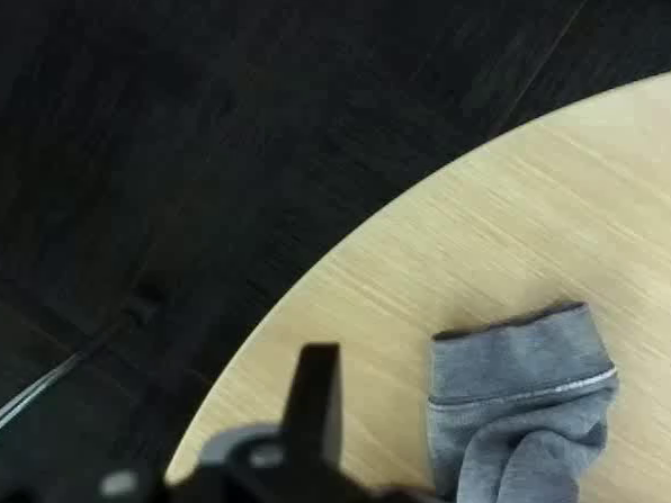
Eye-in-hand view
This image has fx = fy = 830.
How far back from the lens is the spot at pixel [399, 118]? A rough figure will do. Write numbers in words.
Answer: forty-nine inches
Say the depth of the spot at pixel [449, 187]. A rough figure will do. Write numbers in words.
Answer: eighteen inches
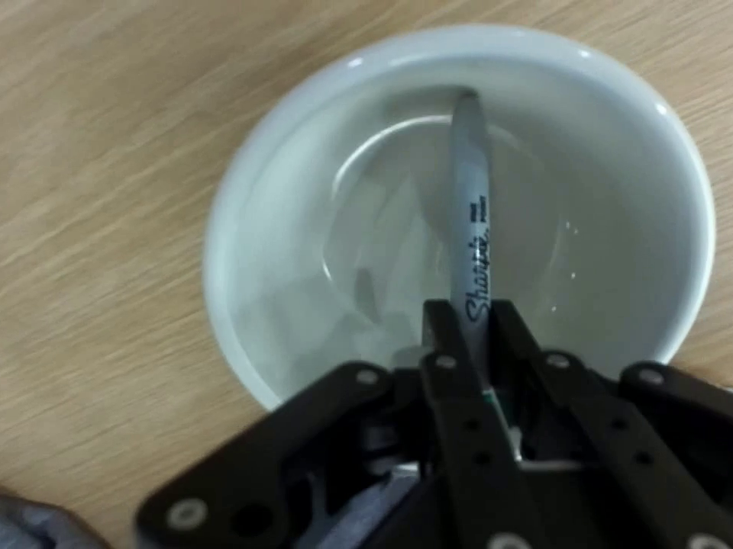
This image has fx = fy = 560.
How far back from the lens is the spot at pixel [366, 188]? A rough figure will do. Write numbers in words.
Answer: seven inches
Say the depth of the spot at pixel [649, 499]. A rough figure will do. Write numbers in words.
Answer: three inches
